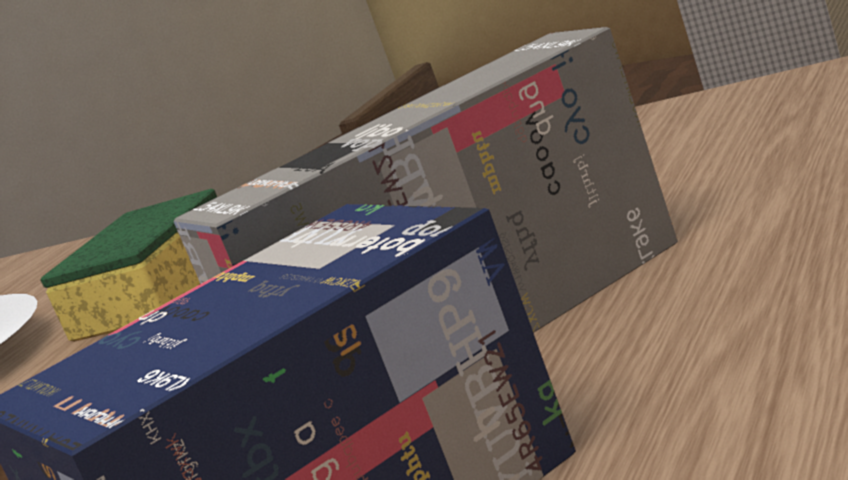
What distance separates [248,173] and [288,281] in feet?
13.704

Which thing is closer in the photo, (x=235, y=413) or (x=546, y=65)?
(x=235, y=413)

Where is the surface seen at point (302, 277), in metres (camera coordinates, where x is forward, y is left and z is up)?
(0.362, 0.033, -0.010)

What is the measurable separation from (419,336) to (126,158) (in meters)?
3.956

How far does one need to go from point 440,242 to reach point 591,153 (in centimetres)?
14.8

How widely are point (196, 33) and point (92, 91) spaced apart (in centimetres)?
43.4

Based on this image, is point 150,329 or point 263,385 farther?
point 150,329

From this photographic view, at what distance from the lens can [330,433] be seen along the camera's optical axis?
0.336 meters

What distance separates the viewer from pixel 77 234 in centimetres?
406.9

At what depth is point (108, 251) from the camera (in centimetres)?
67.3

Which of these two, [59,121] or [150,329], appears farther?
[59,121]

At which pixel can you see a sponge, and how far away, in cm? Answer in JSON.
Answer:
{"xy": [124, 270], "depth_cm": 65.6}

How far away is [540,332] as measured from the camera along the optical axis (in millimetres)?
478

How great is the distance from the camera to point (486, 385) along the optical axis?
14.34 inches

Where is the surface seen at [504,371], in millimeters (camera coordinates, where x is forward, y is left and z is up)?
(368, -22, -36)

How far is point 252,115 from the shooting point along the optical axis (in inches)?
177.73

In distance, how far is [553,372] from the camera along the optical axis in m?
0.442

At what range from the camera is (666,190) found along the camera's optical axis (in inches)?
22.67
